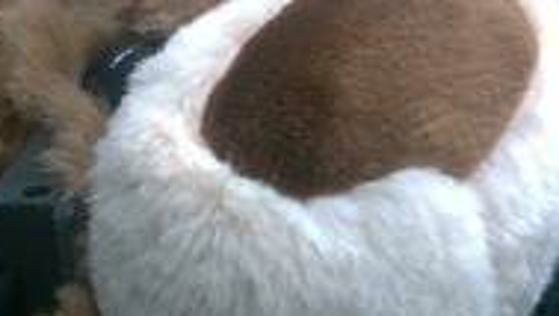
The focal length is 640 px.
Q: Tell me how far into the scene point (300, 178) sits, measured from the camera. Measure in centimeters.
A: 6.6 centimeters from the camera.
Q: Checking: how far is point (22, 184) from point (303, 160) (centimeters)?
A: About 3.5 centimeters.
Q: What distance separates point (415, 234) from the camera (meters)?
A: 0.064 meters from the camera.
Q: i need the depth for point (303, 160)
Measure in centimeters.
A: Maybe 6.6 centimeters.
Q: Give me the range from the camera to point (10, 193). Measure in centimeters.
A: Its depth is about 7.5 centimeters.
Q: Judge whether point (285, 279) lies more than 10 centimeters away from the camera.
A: No.
